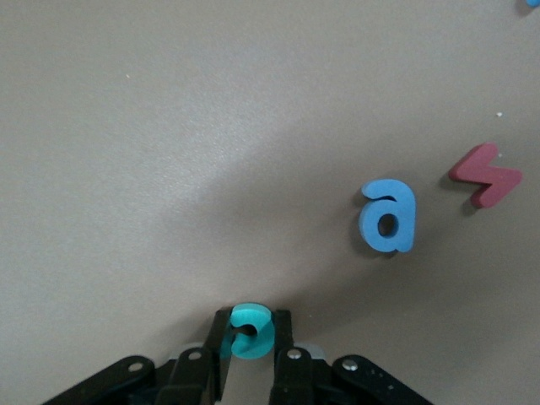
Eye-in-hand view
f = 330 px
Query: What is the Euclidean distance between the darker blue letter at 388,216 and the red letter at 486,175?
A: 2 inches
B: 4 inches
Result: A
Query: How far does the red letter at 486,175 lie from the point of view of this shot?
A: 3 inches
B: 6 inches
Result: B
Query: Calculate the distance from the point at 182,123 to the point at 272,194.
A: 2 inches
B: 1 inch
Result: A
Query: How far is the point at 423,108 from where the picture was taken?
A: 6 inches
B: 9 inches
Result: A
